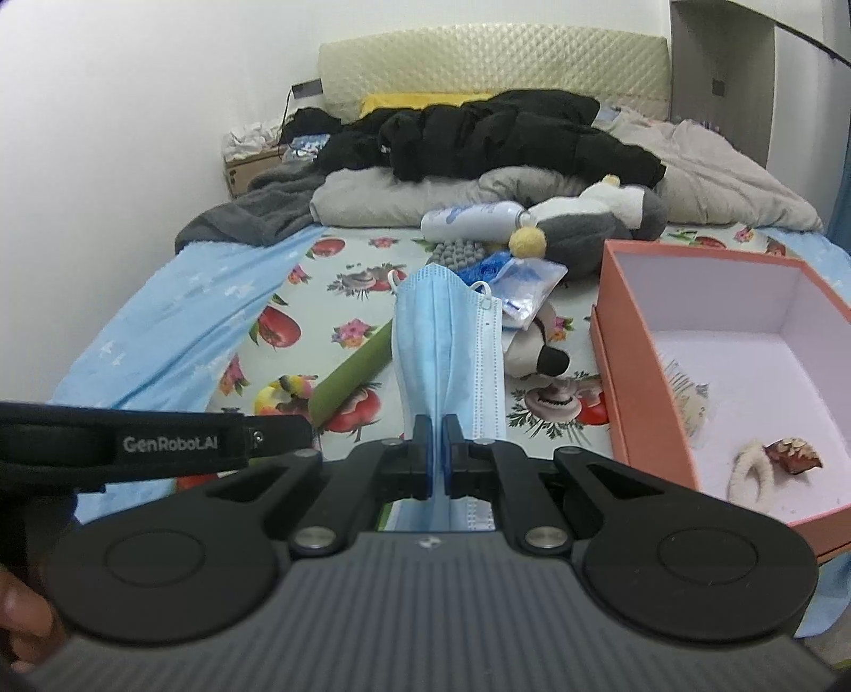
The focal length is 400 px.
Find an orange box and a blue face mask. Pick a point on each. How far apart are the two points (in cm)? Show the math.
Orange box: at (627, 373), depth ≈ 30.8 cm
Blue face mask: at (448, 351), depth ≈ 17.2 cm
Difference across the image ≈ 16.3 cm
Depth difference = 30.8 − 17.2 = 13.6 cm
Total distance = √(difference across the image² + depth difference²) = √(16.3² + 13.6²) = 21.2 cm
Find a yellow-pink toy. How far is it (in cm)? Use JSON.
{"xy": [281, 396], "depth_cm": 19.0}
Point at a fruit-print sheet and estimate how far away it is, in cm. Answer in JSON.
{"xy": [351, 288], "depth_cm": 59.7}
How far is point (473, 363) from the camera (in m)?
0.17
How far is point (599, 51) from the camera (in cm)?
149.0
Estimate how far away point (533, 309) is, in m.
0.38
